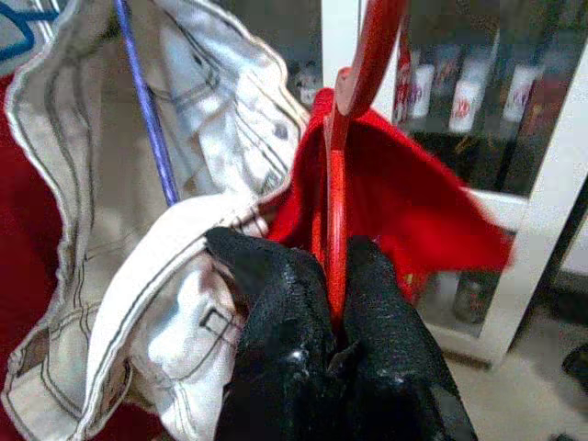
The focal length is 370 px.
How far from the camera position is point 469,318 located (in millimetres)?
837

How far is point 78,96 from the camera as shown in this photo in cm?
22.8

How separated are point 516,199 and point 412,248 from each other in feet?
1.95

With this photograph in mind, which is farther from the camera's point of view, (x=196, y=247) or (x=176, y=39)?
(x=176, y=39)

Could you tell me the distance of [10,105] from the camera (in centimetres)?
19.3

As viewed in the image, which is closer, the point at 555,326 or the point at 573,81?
the point at 573,81

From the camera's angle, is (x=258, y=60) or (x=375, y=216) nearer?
(x=375, y=216)

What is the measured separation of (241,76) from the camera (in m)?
0.19

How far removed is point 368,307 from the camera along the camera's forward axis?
67 mm

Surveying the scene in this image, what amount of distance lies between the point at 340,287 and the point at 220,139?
0.560ft

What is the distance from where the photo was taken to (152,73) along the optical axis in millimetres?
226

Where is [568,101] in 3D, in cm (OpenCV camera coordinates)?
(38.8, -16.3, 52.6)

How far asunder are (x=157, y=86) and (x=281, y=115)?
10.1 cm

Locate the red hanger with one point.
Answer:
(334, 197)

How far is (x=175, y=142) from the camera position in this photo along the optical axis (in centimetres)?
25.3

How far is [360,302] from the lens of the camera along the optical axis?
0.07m

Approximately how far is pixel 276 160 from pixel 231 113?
49 millimetres

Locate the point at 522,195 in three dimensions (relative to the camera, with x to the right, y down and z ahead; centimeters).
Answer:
(38.5, -3.6, 62.6)
